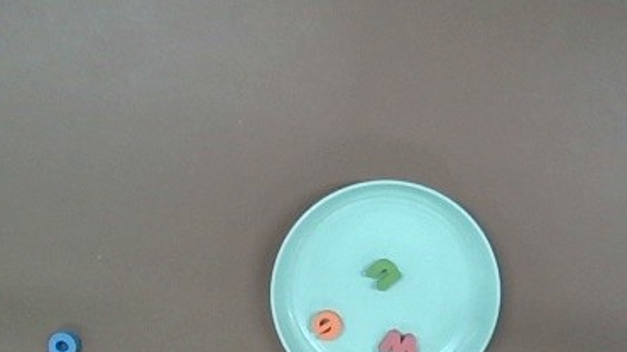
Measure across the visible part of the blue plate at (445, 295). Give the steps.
Real size ≈ 19.8 cm
Edge pixels: (271, 293), (499, 293)
Size in pixels = 499 - 271 = 228 px
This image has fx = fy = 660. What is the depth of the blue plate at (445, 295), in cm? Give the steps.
Depth = focal length · real size / size in pixels = 660 · 19.8 / 228 = 57.3 cm
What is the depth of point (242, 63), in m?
0.564
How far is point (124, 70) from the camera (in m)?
0.563
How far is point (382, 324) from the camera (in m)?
0.586
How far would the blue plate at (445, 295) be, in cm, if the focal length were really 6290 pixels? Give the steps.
Depth = focal length · real size / size in pixels = 6290 · 19.8 / 228 = 546.2 cm
